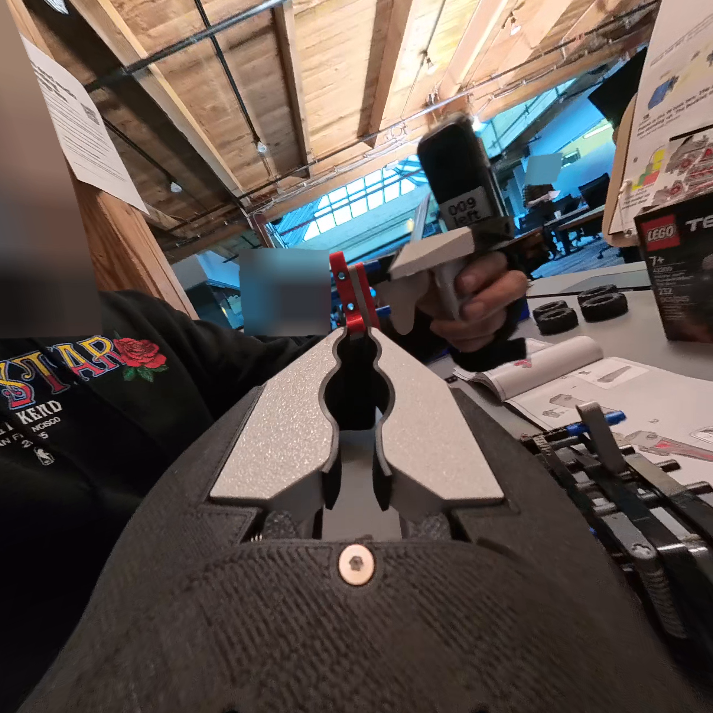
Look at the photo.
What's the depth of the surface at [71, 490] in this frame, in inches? 8.8 in
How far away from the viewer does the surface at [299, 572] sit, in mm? 49 mm
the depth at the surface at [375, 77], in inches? 155.5 in
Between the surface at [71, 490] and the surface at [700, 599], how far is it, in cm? 34.7 cm
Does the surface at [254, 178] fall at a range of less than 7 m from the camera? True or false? True
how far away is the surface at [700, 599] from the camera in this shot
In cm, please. 9.3 cm
